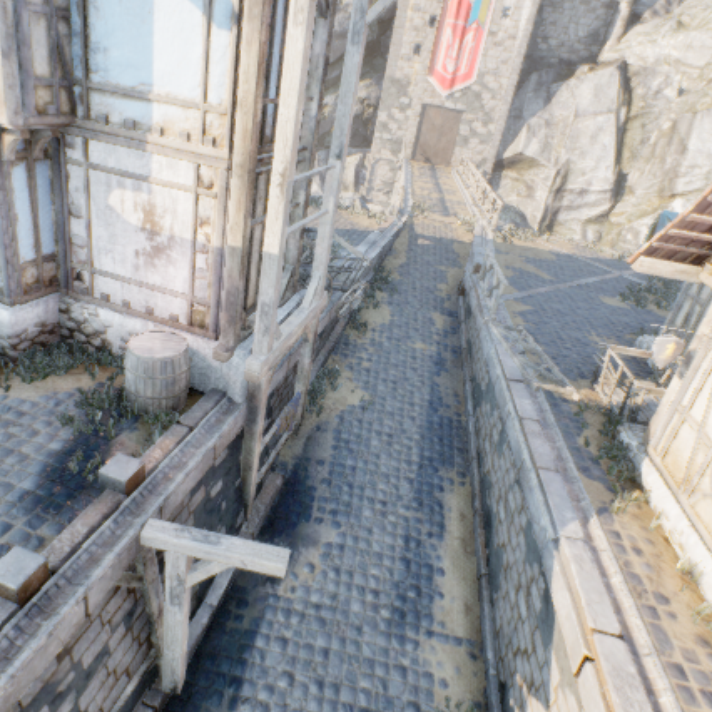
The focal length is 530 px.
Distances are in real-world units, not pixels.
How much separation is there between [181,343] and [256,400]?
160cm

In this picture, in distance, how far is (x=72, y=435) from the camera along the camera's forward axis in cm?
771

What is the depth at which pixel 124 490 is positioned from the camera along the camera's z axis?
671cm

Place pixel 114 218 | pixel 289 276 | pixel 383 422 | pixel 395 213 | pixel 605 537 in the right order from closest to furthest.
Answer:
pixel 605 537, pixel 114 218, pixel 289 276, pixel 383 422, pixel 395 213

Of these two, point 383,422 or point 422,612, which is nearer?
point 422,612

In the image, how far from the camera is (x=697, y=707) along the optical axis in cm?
605

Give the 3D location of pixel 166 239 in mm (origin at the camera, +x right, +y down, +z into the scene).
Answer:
(-3099, -1897, 8425)

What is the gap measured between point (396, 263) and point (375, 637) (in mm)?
13681

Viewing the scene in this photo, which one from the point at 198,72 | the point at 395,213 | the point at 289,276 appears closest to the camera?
the point at 198,72

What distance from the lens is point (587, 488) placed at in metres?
8.98

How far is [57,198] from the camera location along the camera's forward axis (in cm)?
857

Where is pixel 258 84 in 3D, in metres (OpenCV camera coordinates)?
(-1.32, -3.64, 6.92)

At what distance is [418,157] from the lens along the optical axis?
3990cm

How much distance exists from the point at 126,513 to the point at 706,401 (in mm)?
8333

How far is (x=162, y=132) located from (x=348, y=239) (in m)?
11.0

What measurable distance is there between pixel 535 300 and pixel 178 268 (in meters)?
11.7

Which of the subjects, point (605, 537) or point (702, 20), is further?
point (702, 20)

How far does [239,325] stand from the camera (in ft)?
28.7

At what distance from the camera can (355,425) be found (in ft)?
43.5

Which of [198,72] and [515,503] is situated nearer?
[198,72]

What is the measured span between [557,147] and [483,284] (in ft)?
88.9

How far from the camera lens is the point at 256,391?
9.00 m

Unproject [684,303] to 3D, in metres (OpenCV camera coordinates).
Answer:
(7.90, -1.31, 13.45)
